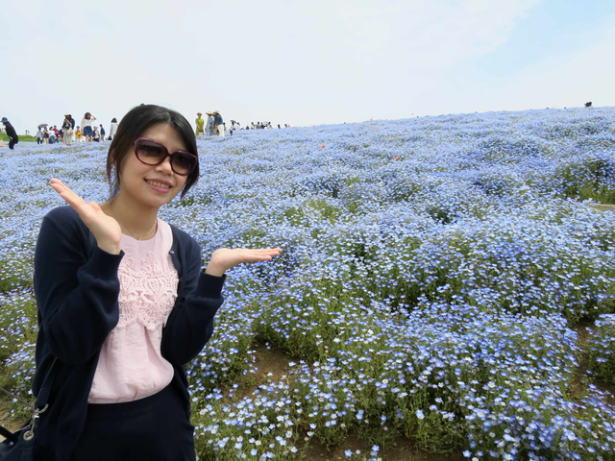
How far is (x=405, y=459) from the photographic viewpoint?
2.36 m

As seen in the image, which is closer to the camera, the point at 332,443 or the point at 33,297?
the point at 332,443

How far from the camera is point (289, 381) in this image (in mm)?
3027

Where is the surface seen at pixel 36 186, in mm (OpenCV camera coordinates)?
(-8086, -1307, 10797)

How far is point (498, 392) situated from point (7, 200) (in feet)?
38.7

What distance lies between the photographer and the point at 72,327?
1.22 meters

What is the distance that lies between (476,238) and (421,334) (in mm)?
1961

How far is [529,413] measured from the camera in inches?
87.7

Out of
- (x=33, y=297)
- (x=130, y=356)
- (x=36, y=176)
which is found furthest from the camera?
(x=36, y=176)

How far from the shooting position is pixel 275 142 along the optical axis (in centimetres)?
1738

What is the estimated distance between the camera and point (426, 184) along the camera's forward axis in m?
7.29

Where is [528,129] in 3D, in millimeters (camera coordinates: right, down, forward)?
(8283, -3791, 13508)

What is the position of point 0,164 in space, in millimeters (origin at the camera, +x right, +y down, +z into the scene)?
(-13288, -2849, 15633)

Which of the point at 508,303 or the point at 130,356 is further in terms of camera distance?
the point at 508,303

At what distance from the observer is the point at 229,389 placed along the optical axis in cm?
305

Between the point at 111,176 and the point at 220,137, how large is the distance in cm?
2185

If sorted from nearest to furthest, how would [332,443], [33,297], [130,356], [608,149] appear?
[130,356] < [332,443] < [33,297] < [608,149]

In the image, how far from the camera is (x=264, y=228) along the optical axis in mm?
5438

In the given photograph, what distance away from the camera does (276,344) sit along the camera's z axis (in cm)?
356

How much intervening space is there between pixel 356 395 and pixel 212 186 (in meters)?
6.79

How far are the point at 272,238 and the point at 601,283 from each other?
3.76 meters

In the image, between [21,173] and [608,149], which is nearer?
[608,149]

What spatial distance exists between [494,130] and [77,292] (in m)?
15.1
